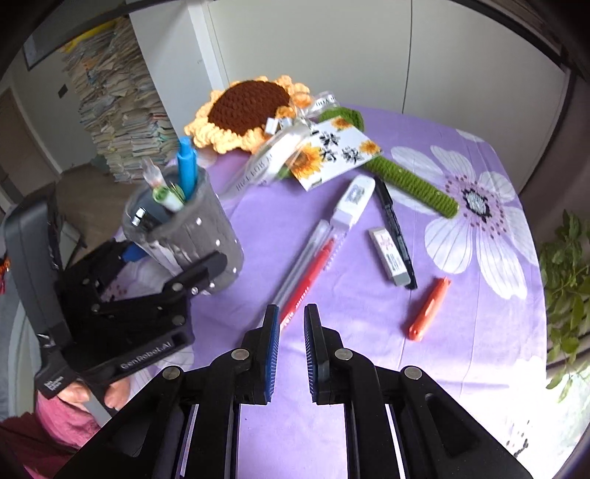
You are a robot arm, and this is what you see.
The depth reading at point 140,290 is 20.9 centimeters.
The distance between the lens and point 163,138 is 83.8 centimeters.
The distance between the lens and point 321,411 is 14.1 centimeters.
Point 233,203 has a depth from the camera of 25.7 centimeters.
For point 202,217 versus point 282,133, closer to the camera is point 202,217.
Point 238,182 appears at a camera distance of 24.7 centimeters.
